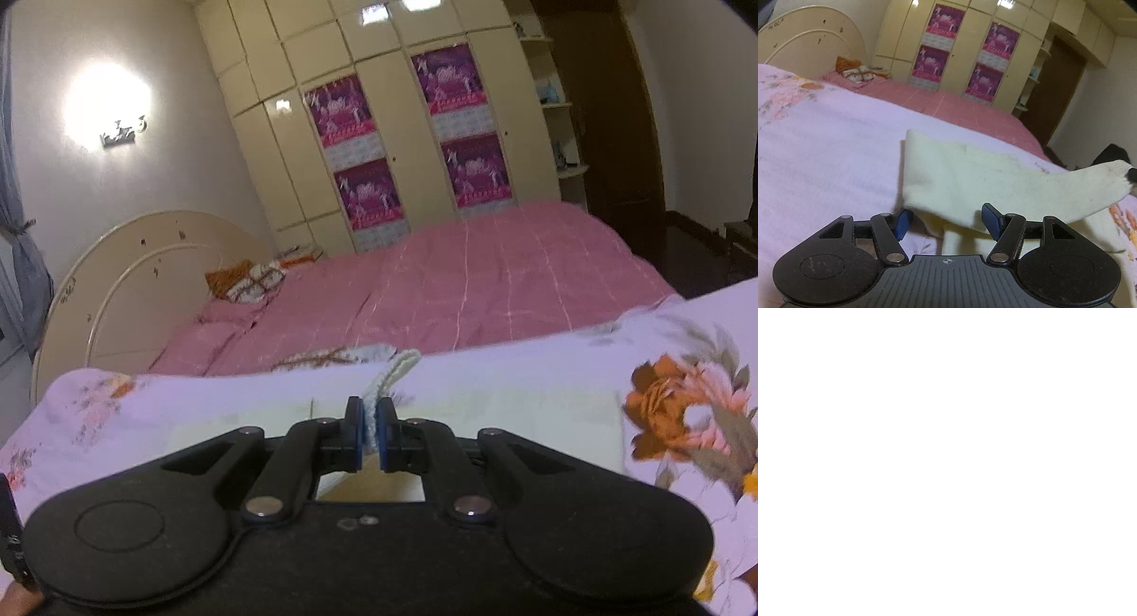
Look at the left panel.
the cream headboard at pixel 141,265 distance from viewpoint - 143 centimetres
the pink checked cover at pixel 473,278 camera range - 119 centimetres
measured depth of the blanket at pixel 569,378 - 28 centimetres
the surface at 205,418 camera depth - 42 centimetres
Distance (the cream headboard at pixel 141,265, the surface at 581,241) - 195 centimetres
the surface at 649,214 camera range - 223 centimetres
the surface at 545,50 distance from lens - 185 centimetres
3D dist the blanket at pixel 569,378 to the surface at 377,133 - 234 centimetres
